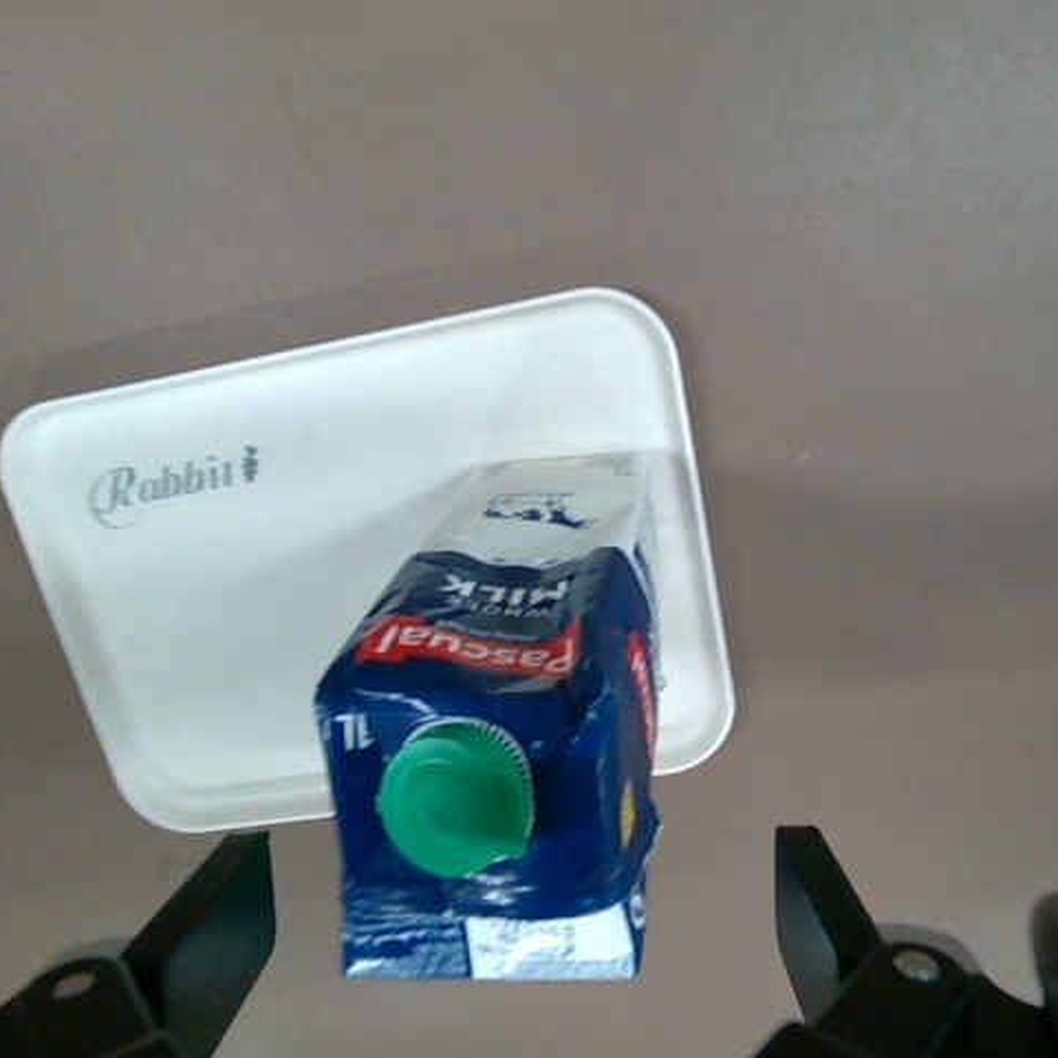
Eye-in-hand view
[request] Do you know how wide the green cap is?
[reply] Roughly 3.3 centimeters.
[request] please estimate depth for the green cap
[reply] Roughly 17.9 centimeters.
